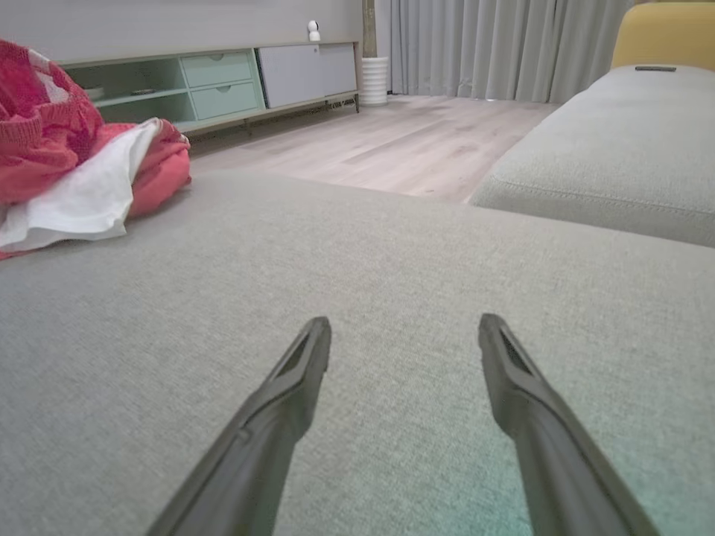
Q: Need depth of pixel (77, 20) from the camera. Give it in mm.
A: 1878 millimeters
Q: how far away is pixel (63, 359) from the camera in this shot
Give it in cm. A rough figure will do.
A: 19 centimeters
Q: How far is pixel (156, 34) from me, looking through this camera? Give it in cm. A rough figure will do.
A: 217 centimeters
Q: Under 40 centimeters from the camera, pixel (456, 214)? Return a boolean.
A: True
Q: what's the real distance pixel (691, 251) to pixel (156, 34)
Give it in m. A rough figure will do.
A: 2.66 meters
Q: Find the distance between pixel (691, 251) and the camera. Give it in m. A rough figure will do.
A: 0.23 meters
